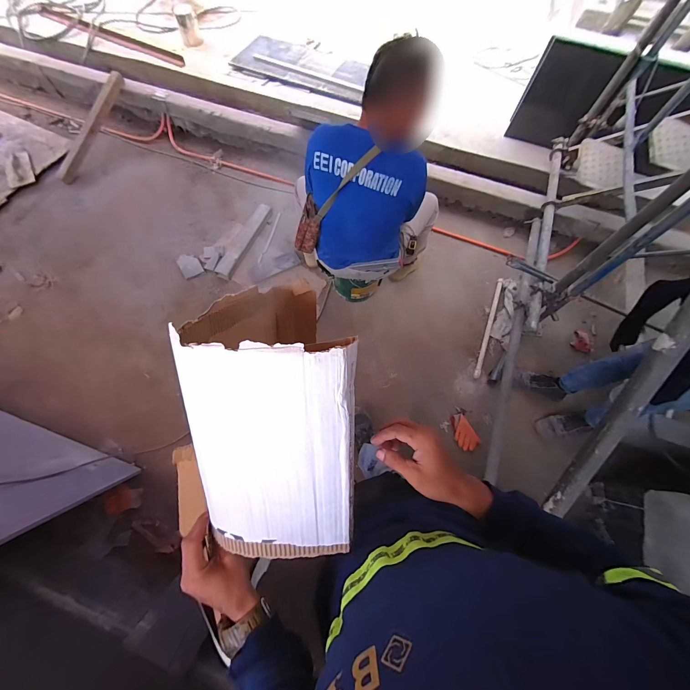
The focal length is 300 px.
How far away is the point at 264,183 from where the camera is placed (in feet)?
6.574

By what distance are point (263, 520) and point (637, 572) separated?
0.418 m

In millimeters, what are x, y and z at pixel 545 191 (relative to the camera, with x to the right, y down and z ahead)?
(1128, -867, 1693)

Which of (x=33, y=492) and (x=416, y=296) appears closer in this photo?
(x=33, y=492)

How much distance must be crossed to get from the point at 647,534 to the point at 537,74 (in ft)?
7.056

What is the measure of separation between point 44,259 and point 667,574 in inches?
122.65

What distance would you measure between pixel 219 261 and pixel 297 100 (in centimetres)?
131.0

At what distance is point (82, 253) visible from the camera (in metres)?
1.787

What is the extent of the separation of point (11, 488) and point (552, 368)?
7.665 feet

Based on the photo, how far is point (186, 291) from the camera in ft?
5.624

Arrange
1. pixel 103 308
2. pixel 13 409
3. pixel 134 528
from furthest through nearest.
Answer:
pixel 103 308 > pixel 13 409 > pixel 134 528

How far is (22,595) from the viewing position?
2.974 feet

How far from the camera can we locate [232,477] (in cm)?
37.9

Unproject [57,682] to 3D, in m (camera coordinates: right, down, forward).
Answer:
(-0.670, 0.785, 0.700)

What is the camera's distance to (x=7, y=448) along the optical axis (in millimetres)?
1141

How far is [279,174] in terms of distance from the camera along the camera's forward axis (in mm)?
2090

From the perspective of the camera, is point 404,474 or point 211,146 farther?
point 211,146

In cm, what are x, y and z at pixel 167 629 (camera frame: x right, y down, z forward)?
(-55.0, 88.2, 93.3)

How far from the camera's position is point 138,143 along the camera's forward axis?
2.155 meters

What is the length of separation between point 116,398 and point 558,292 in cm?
215.7

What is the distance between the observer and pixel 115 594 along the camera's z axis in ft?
3.403

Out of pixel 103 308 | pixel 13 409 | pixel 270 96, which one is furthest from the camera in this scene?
pixel 270 96
